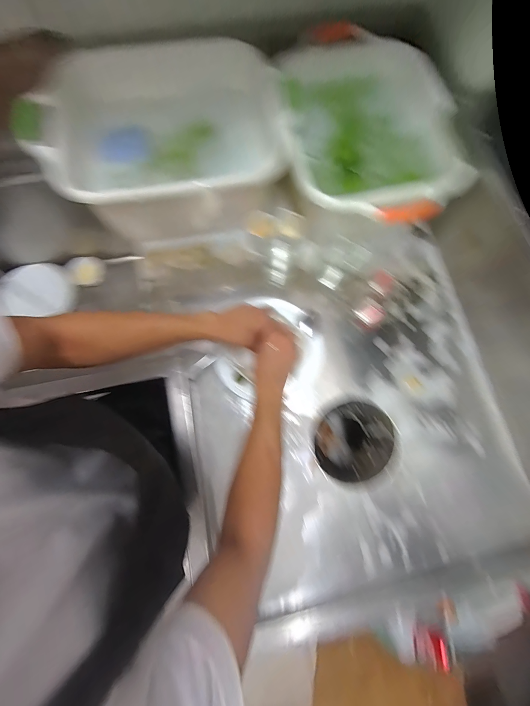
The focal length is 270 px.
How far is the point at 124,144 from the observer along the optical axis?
22.25 inches

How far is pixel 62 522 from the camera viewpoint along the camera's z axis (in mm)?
198

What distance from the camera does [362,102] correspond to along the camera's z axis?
2.050 ft

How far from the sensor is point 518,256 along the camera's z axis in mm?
522

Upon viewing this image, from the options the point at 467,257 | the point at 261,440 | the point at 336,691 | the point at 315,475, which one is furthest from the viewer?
the point at 336,691

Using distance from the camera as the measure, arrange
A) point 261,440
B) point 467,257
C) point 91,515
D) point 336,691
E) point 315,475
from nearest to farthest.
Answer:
point 91,515 < point 261,440 < point 315,475 < point 467,257 < point 336,691

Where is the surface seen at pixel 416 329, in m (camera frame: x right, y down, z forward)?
(0.338, -0.052, 0.601)

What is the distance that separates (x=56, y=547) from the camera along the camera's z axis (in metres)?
0.18

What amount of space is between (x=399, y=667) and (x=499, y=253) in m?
1.79

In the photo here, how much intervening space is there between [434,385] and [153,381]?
0.59 metres

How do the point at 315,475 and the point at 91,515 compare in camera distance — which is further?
the point at 315,475

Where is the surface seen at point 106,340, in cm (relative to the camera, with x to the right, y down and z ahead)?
(-21.7, -1.7, 36.8)

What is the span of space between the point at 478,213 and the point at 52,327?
0.77 meters

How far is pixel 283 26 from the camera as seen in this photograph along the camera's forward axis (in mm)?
592

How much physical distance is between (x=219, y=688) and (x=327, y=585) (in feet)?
1.21

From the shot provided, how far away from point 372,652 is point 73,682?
1.86 metres

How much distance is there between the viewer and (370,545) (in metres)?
0.52

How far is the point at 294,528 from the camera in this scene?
509 mm

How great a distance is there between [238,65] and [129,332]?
662 millimetres

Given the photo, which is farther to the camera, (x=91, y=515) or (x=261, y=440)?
(x=261, y=440)

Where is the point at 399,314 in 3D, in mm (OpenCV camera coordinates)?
(302, -87, 607)

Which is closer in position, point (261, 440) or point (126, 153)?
point (261, 440)

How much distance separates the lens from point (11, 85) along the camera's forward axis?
1.852 feet
